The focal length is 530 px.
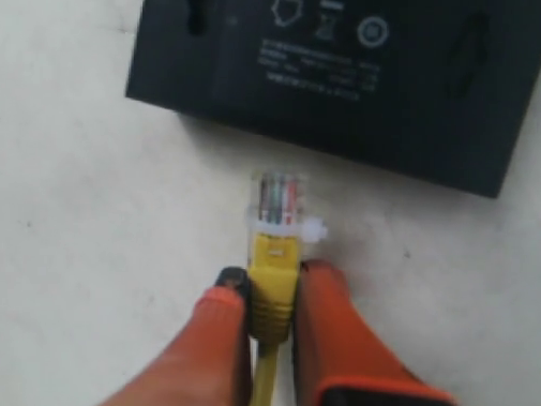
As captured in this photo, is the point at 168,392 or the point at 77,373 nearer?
the point at 168,392

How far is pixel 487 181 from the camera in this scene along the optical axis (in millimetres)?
107

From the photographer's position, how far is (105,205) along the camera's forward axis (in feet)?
0.49

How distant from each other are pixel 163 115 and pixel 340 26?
58 mm

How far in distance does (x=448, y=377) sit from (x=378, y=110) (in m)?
0.07

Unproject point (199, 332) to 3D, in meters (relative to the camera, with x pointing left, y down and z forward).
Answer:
(0.012, 0.021, 0.088)

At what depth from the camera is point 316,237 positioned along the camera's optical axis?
11.8 cm

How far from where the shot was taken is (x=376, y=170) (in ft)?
0.43

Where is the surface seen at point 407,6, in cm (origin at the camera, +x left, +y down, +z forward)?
(-2.7, -3.8, 10.1)

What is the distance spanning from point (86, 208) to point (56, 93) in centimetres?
3.3

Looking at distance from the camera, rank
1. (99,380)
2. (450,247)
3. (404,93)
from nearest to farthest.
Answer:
1. (404,93)
2. (450,247)
3. (99,380)

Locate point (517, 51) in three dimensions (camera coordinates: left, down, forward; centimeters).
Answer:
(-4.8, -2.9, 10.0)

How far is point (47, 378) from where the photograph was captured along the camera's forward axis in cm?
16.5

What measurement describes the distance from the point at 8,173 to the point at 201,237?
6.1cm

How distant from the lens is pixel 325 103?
0.358 ft

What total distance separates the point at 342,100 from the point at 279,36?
0.061 ft

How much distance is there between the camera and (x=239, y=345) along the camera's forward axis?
9.1cm

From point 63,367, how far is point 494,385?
12.0cm

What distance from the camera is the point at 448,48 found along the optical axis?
102 millimetres

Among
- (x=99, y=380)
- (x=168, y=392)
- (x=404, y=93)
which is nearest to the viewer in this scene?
(x=168, y=392)

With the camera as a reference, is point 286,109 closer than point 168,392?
No

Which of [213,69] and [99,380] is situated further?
[99,380]

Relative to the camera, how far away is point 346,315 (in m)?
0.10
